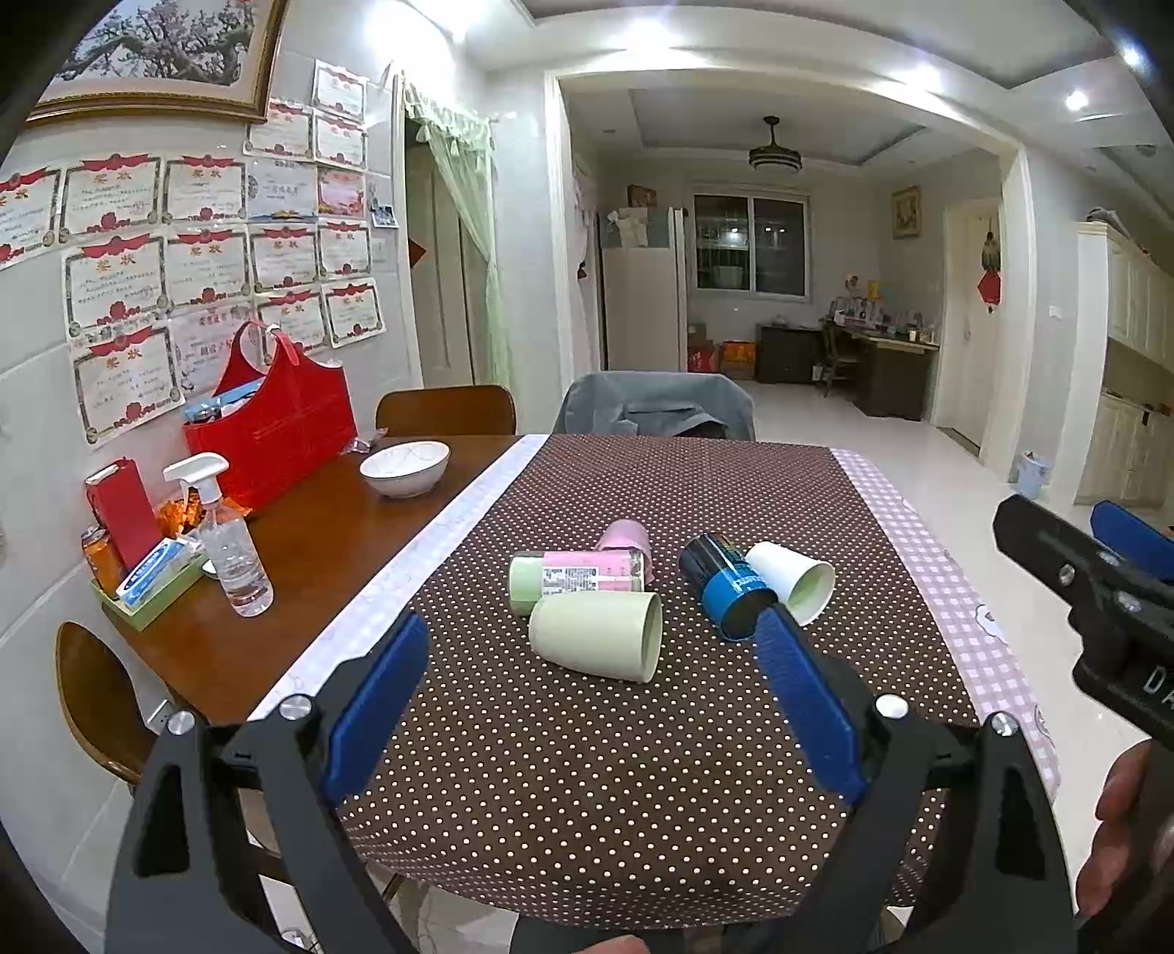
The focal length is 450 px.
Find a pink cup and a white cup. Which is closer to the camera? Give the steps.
Pink cup: pixel (625, 534), depth ≈ 49.7 cm
White cup: pixel (805, 581), depth ≈ 42.9 cm
Compare the depths: 42.9 < 49.7
Answer: white cup
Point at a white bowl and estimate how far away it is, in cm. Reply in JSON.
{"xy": [389, 478], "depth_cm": 69.4}
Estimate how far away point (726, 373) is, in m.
4.730
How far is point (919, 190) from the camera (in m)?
2.698
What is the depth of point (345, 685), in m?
0.076
